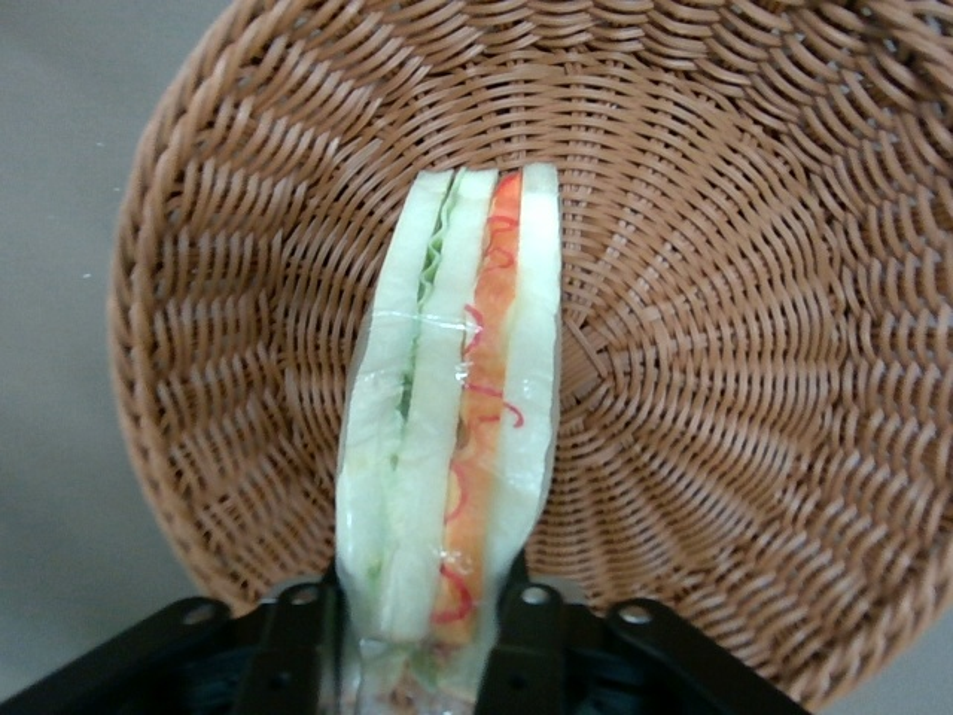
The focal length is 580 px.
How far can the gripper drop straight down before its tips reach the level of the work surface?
The tips are 8.5 cm up.

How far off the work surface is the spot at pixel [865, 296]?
Its height is 1.9 cm.

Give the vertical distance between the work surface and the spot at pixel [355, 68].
Its height is 3.2 cm.

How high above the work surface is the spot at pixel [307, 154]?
It's 2.3 cm up.

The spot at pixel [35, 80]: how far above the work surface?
Its height is 0.0 cm.

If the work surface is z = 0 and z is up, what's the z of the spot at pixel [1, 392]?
Its height is 0.0 cm.

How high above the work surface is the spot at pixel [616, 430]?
It's 1.5 cm up.

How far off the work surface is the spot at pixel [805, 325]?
Its height is 1.9 cm.

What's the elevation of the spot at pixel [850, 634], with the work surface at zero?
Its height is 5.6 cm.

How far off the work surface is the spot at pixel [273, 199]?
It's 2.5 cm up.

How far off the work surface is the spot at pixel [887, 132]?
It's 4.0 cm up.

